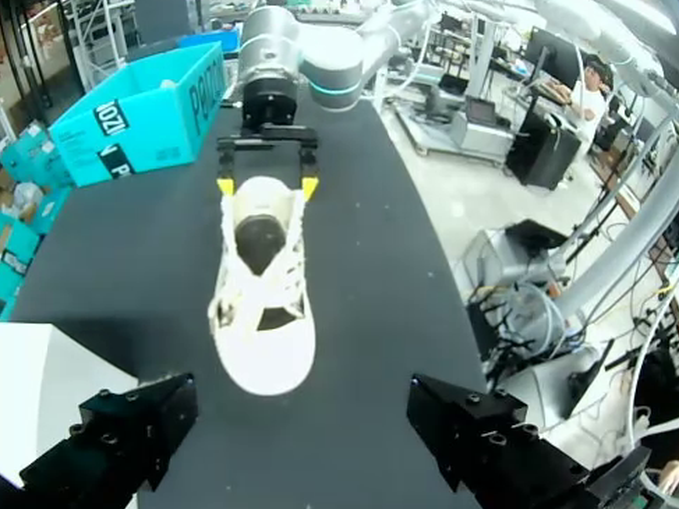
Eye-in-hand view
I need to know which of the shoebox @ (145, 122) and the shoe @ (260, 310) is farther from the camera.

shoebox

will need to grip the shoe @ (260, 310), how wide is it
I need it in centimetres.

8.2

